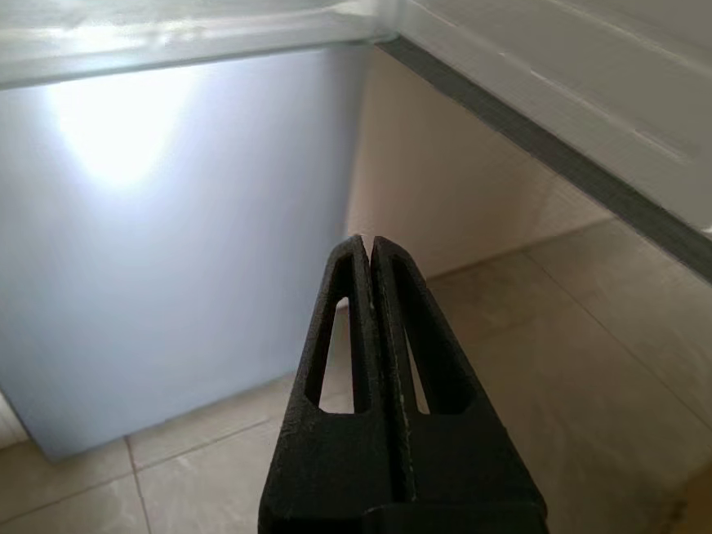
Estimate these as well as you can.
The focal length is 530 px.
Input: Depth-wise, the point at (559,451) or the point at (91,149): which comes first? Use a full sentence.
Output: For the point at (559,451) versus the point at (91,149), closer to the camera is the point at (91,149).
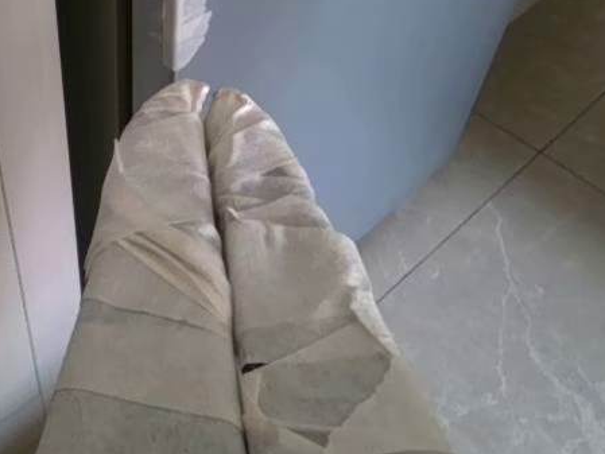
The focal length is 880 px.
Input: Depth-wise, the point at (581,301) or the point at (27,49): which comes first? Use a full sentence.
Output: For the point at (581,301) versus the point at (27,49), closer to the camera is the point at (27,49).
